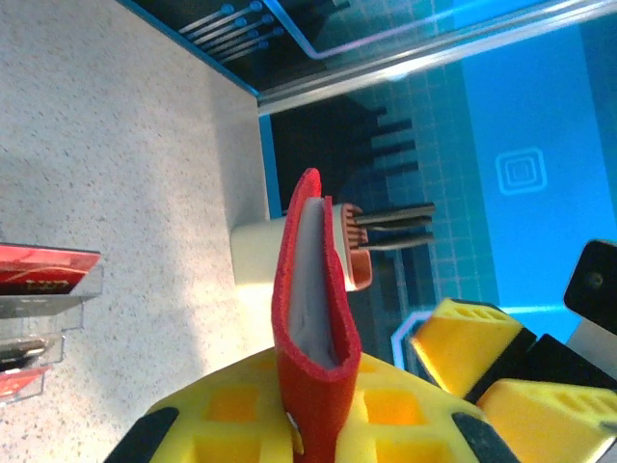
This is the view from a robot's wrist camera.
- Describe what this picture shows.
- Yellow gripper fingers hold a soft red item with a pale lining over a speckled countertop, with a holder of dark-handled utensils by a blue-lit tiled wall and clear trays off to the side.
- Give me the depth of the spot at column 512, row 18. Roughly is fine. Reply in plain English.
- Somewhere near 26 inches.
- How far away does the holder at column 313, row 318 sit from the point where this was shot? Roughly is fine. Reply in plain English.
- It's 3 inches away.
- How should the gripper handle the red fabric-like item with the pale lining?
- Pinch it gently between the fingers
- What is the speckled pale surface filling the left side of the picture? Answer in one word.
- Countertop
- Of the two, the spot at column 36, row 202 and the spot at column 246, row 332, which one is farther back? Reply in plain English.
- The spot at column 246, row 332 is the farther one.
